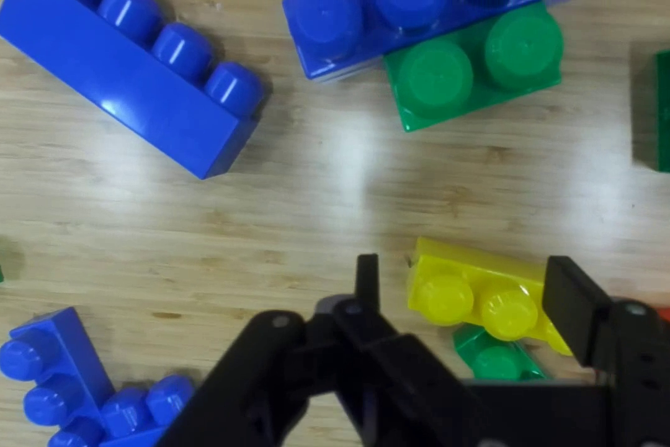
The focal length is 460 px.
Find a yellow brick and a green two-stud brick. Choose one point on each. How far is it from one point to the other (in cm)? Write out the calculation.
Yellow brick: pixel (481, 292), depth ≈ 22.2 cm
Green two-stud brick: pixel (475, 68), depth ≈ 16.4 cm
Difference in the image plane ≈ 9.0 cm
Depth difference = 22.2 − 16.4 = 5.8 cm
Distance = √(difference in the image plane² + depth difference²) = √(9.0² + 5.8²) = 10.7 cm
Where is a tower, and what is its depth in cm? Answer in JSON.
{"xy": [365, 28], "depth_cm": 16.5}
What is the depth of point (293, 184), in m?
0.263
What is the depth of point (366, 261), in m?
0.157
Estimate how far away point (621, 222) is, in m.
0.259
